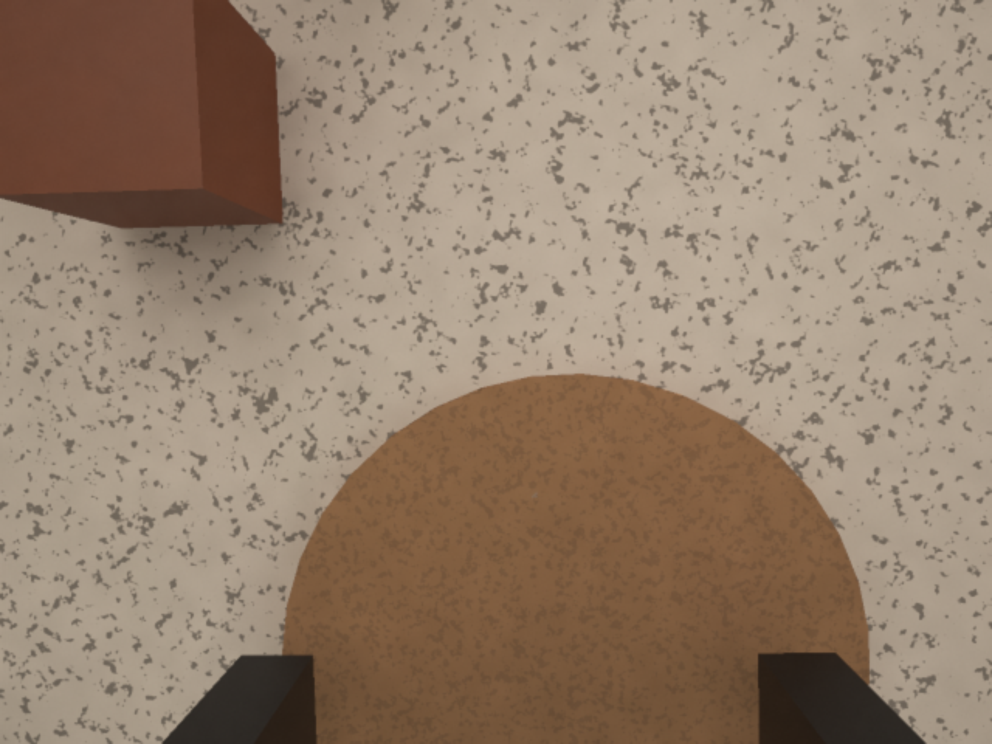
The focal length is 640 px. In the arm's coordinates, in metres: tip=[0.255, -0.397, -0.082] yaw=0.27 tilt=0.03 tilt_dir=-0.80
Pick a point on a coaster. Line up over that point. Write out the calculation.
Coaster: at (566, 574)
Spot straight below the gripper: (531, 670)
Gap right in the image ≈ 0.006 m
Gap up in the image ≈ 0.017 m
Image right, in the arm's axes = (cos(yaw), sin(yaw)) = (cos(0.27), sin(0.27)) = (0.964, 0.267)
Image up, in the arm's axes = (-sin(yaw), cos(yaw)) = (-0.267, 0.964)
Move = gap right × image right + gap up × image up = 0.006 × (0.964, 0.267) + 0.017 × (-0.267, 0.964) = (0.001, 0.018) m
Goal = tip + move = (0.255, -0.397) + (0.001, 0.018) = (0.256, -0.379) m
Length of the move = √(0.001² + 0.018²) = 0.018 m
Lined up already (within 0.02 m)? 0.018 < 0.02, so yes
